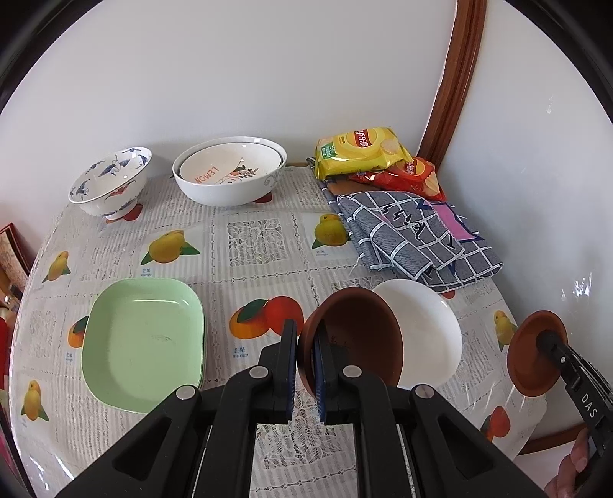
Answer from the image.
Question: Checking: how far is the folded checked cloth located at [413, 233] from my camera right now in centimetres? Digits only.
Answer: 34.5

Question: Looking at this photo, is the white bowl located at [428, 329] farther from the camera than the blue-patterned bowl located at [111, 182]? True or false?
Answer: false

Question: Is point [123, 408] nearer the camera than point [127, 313], or is it the reverse?
Answer: point [123, 408]

Question: What is the depth value of the brown bowl located at [356, 336] in centimetres? Digits only.
Answer: 14.3

Question: What's the distance from my viewpoint to point [265, 230] in centimetres? Digits only.
Answer: 34.4

Question: What is the depth value of point [242, 426] in centimetres? Digits only.
Answer: 5.3

Question: What's the camera's distance to point [371, 425] in centimetres? Digits only.
Answer: 5.3

Question: Point [141, 207] or point [189, 313]: which one is nearer the camera?
Answer: point [189, 313]

